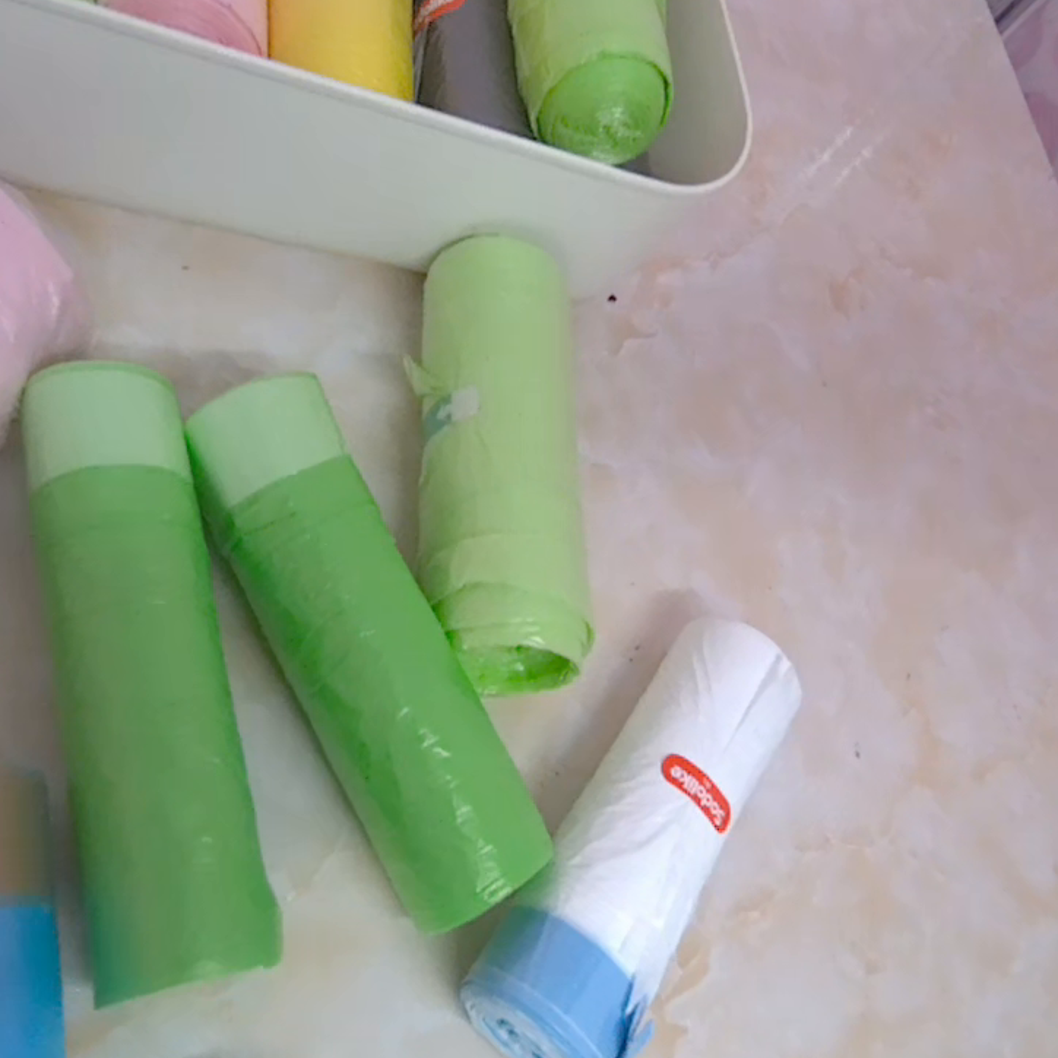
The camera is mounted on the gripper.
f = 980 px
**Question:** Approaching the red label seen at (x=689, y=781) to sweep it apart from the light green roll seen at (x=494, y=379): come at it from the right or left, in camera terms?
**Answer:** left

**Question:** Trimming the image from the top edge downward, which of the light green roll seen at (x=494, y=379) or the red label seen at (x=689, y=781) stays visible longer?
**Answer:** the red label

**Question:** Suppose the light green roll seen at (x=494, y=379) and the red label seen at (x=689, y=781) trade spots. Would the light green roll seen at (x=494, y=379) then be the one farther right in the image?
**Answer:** yes

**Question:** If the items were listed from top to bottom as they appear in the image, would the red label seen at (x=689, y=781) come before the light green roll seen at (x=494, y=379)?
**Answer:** no

